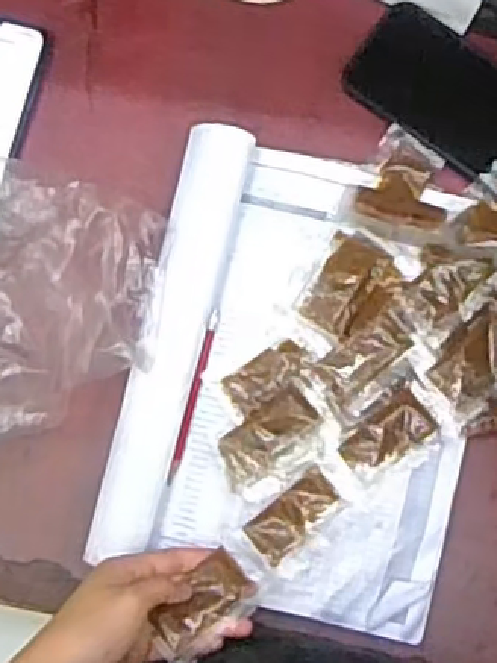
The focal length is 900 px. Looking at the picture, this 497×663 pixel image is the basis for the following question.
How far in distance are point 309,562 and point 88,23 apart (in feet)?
1.335

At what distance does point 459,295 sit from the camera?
59.0 cm

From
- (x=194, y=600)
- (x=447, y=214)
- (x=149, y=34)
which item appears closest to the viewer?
(x=194, y=600)

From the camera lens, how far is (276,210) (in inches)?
23.97

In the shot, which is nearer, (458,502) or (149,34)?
(458,502)

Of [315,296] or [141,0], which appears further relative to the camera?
[141,0]

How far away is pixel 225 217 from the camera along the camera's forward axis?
59.2 cm

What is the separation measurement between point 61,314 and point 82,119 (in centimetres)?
14.6

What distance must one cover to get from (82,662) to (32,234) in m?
0.265

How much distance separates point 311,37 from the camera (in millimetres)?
641

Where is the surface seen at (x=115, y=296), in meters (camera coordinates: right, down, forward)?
(-0.083, -0.021, 0.568)

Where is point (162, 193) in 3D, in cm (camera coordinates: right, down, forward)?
(-5.9, -9.5, 62.9)

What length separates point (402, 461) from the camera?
573 mm

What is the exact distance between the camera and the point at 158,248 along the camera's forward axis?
0.589 metres

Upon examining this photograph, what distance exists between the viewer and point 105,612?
1.575ft

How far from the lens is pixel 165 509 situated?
58.6 centimetres

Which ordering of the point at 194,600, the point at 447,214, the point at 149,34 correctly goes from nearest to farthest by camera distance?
the point at 194,600 < the point at 447,214 < the point at 149,34

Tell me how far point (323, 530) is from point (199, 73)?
33.2 centimetres

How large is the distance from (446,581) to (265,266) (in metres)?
0.241

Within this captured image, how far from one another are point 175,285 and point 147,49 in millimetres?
189

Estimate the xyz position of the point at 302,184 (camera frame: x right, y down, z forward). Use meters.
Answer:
(0.037, -0.099, 0.611)

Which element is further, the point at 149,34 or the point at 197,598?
the point at 149,34

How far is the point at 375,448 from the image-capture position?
22.52 inches
